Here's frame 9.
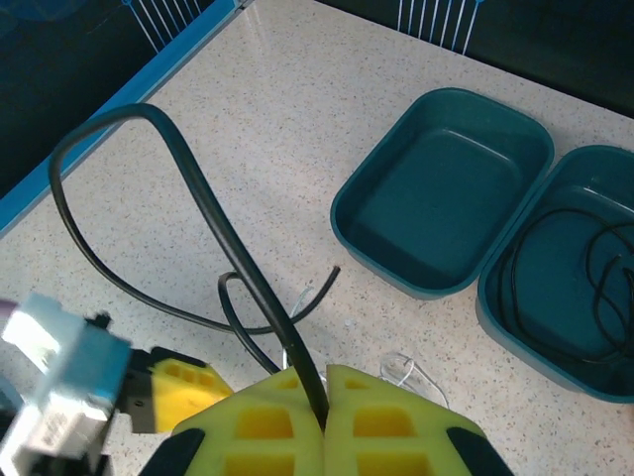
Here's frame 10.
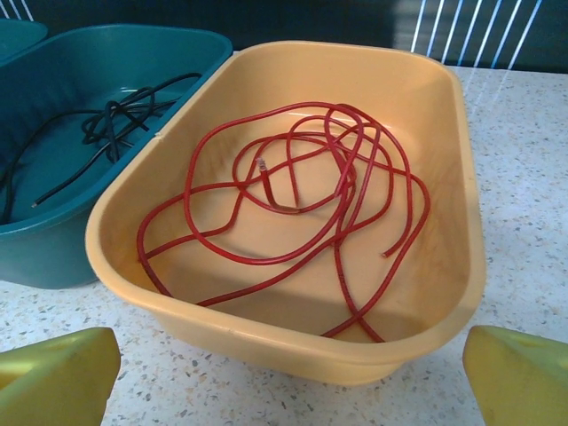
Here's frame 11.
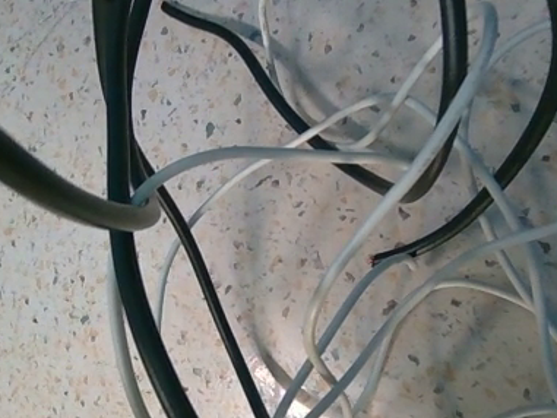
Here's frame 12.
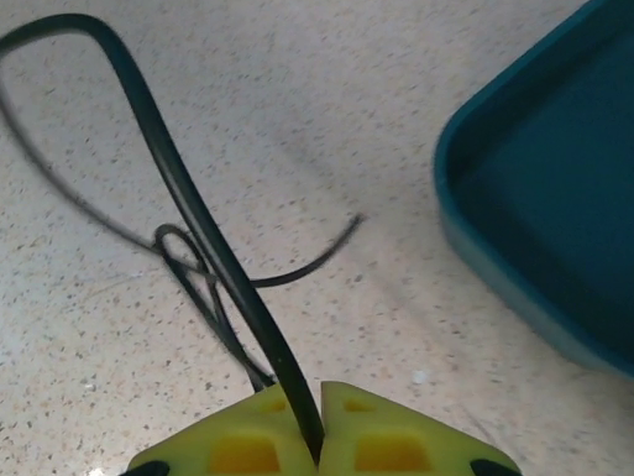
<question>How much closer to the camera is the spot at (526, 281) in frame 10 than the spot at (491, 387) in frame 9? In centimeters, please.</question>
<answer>18.4 centimeters</answer>
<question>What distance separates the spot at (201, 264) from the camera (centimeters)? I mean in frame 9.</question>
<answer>47.5 centimeters</answer>
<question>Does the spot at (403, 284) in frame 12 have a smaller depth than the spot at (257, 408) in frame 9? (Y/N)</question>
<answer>N</answer>
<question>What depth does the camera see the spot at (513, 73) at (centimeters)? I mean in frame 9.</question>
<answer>54.4 centimeters</answer>
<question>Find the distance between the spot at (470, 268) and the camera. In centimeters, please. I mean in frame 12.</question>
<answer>28.3 centimeters</answer>
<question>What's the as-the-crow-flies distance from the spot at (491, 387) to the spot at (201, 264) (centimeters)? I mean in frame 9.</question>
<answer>34.8 centimeters</answer>
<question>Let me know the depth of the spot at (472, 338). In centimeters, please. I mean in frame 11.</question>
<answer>12.1 centimeters</answer>
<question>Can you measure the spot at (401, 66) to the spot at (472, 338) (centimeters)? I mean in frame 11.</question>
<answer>6.5 centimeters</answer>
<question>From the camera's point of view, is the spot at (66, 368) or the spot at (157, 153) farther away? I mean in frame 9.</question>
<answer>the spot at (157, 153)</answer>
